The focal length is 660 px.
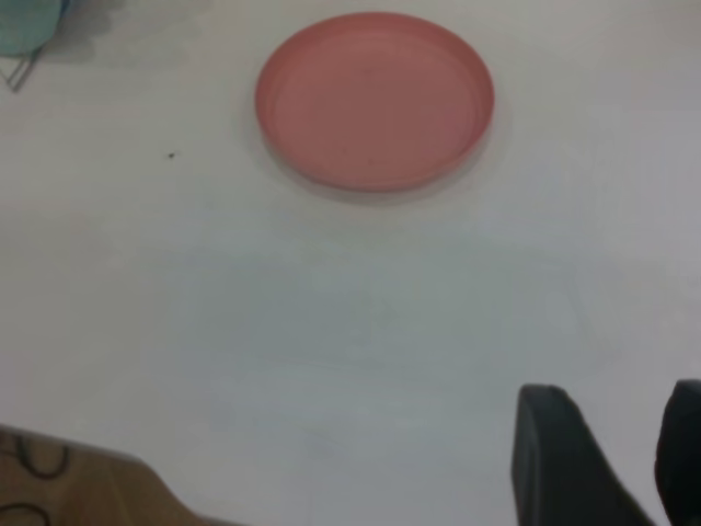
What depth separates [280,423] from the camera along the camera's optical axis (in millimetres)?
444

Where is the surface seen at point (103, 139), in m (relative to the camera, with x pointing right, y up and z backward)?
(-0.209, 0.112, -0.581)

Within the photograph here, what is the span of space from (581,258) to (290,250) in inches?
8.66

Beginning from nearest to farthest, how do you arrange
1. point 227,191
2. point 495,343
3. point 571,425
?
point 571,425
point 495,343
point 227,191

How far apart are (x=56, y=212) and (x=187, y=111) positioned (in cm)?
14.3

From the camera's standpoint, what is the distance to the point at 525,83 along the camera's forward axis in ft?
1.974

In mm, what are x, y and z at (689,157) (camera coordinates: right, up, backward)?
(283, 91, -551)

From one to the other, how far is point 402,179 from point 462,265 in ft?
0.294

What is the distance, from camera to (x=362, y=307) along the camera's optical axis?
19.21 inches

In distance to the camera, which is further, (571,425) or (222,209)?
(222,209)

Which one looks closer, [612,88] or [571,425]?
[571,425]

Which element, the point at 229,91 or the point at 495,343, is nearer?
the point at 495,343

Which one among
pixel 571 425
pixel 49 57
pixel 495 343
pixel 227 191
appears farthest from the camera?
pixel 49 57

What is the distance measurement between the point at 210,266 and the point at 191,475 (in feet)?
0.514

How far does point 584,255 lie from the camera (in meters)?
0.505

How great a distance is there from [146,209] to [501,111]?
12.34 inches

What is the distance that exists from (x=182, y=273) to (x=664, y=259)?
0.362 meters

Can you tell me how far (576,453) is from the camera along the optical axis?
9.8 centimetres

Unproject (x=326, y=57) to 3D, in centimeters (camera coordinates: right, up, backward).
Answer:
(-1.6, 19.5, -61.9)

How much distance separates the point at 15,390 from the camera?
0.463 m

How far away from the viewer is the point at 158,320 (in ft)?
1.599

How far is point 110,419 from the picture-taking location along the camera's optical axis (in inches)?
17.71

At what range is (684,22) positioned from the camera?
25.10 inches
